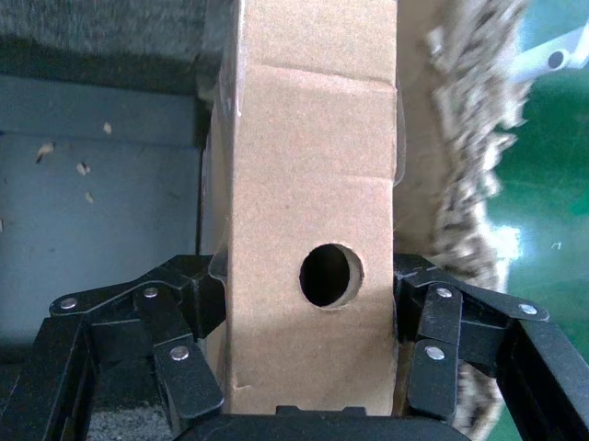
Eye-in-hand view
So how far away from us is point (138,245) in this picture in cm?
Roughly 33.0 centimetres from the viewpoint.
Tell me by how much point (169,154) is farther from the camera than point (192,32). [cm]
My estimate is 8.6 centimetres.
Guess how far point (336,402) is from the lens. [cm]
Somewhere near 12.0 centimetres.
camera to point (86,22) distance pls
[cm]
Maybe 23.1 centimetres.
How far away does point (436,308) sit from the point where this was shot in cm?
It's 10.6 centimetres away.
